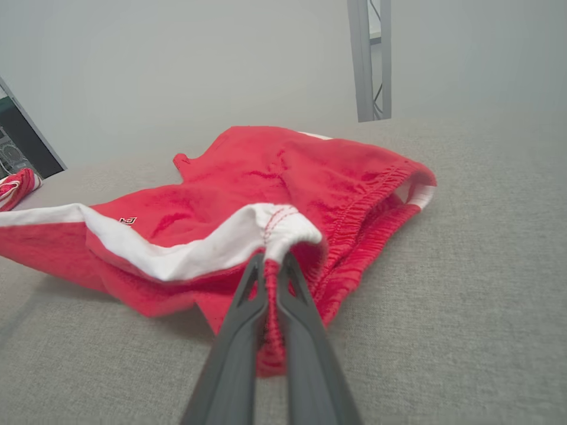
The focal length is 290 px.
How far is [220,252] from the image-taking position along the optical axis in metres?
0.117

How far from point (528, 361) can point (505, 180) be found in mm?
141

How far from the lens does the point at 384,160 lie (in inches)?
8.36

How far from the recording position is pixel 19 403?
165mm

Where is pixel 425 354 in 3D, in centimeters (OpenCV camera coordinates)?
(6.6, 6.7, 13.4)

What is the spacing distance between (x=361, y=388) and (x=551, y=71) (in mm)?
685

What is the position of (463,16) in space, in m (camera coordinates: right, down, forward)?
(0.308, -0.335, 0.529)

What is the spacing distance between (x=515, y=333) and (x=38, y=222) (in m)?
0.282

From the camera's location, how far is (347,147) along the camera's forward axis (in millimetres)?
238

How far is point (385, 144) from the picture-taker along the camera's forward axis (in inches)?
12.17

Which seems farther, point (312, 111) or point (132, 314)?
point (312, 111)

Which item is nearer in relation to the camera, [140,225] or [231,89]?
[140,225]

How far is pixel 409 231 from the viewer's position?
19.7 cm

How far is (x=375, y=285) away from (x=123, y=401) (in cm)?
15.8

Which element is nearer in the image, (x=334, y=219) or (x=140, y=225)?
(x=334, y=219)

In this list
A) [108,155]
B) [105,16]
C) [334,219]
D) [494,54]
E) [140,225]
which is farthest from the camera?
[108,155]

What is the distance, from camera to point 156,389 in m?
0.150

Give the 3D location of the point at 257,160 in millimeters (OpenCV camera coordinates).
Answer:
(-29, -55, 317)

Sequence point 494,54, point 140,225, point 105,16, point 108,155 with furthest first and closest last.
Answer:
point 108,155, point 105,16, point 494,54, point 140,225

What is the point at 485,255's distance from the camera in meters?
0.169

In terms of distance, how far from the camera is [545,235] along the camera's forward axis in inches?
6.80

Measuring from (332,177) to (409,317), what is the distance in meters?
0.114

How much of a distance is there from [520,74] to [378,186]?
0.564 m
